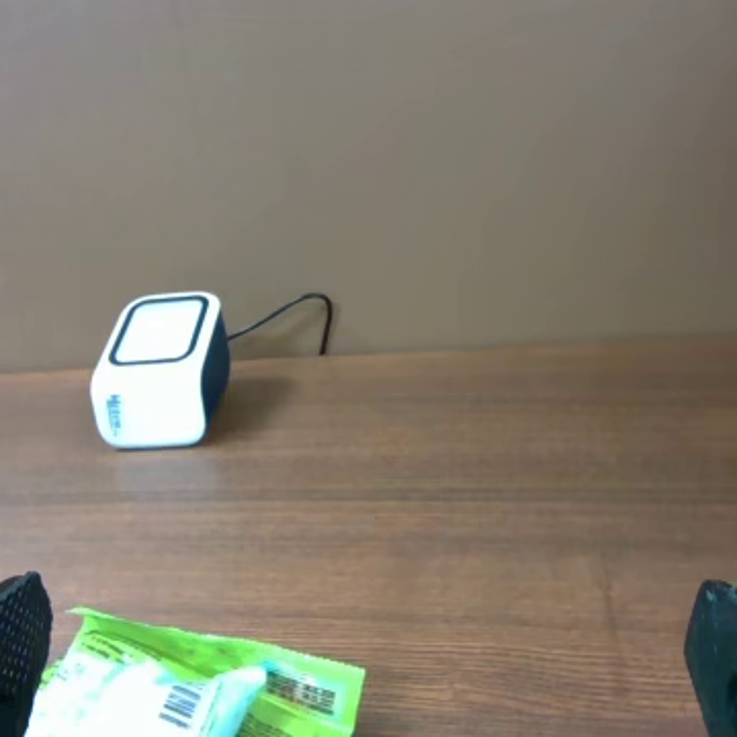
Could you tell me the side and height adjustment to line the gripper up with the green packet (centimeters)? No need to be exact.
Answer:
Left 3 centimeters, down 16 centimeters
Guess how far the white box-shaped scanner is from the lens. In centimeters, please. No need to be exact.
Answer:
50 centimeters
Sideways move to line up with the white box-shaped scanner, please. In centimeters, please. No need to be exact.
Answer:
Left 16 centimeters
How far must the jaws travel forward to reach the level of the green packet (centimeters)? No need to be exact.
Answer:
11 centimeters
